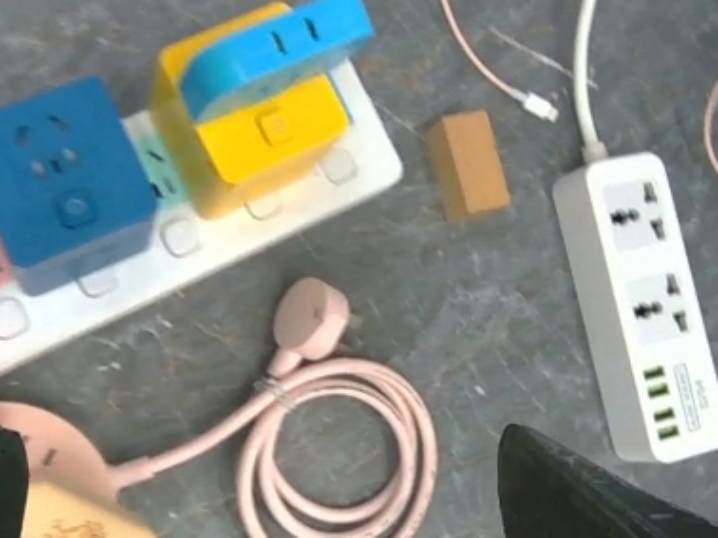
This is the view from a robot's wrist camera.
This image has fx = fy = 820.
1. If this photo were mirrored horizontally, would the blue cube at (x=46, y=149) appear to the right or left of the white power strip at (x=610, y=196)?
right
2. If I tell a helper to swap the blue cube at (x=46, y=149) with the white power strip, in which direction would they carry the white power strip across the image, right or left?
left
